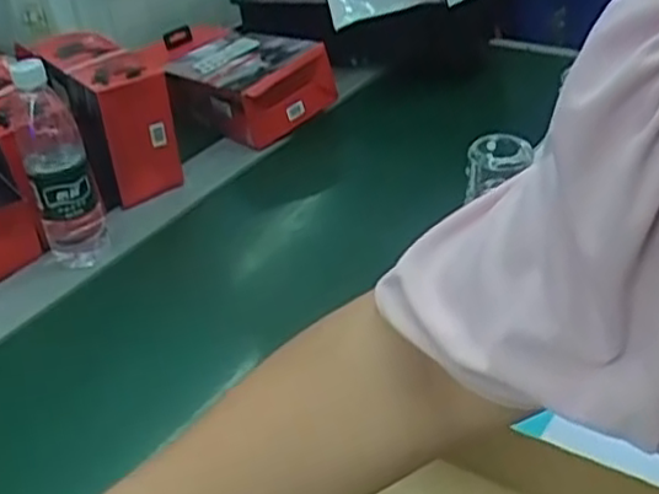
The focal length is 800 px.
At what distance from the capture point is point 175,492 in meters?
0.415

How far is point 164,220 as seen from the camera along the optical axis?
3.096 feet

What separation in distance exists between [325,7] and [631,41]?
100.9 centimetres

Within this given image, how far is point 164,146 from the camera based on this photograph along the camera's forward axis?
987 millimetres

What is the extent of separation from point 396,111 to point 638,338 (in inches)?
38.46

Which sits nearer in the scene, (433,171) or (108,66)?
(108,66)

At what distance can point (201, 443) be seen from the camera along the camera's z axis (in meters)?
0.420

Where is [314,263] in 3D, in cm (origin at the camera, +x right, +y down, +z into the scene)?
(-2.5, 2.7, 131.4)

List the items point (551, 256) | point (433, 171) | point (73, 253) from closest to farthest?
1. point (551, 256)
2. point (73, 253)
3. point (433, 171)

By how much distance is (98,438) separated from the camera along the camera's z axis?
3.468ft

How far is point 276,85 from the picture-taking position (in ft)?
3.465

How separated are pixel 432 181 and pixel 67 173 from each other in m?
0.723

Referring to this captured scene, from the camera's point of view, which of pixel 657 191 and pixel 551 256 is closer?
pixel 657 191

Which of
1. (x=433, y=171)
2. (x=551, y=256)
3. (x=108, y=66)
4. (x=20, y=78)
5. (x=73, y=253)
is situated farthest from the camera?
(x=433, y=171)

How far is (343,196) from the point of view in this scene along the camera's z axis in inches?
49.21

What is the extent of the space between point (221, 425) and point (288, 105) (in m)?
0.736

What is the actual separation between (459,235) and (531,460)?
0.784ft

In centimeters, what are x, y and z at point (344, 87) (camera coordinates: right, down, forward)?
(2.3, -23.9, 120.4)

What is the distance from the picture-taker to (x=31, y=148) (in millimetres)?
789

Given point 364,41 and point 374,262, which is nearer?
point 364,41

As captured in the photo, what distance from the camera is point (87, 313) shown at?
899mm

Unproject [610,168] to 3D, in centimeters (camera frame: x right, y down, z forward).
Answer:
(9.9, -2.8, 28.7)

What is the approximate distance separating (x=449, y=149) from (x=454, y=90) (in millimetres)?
120
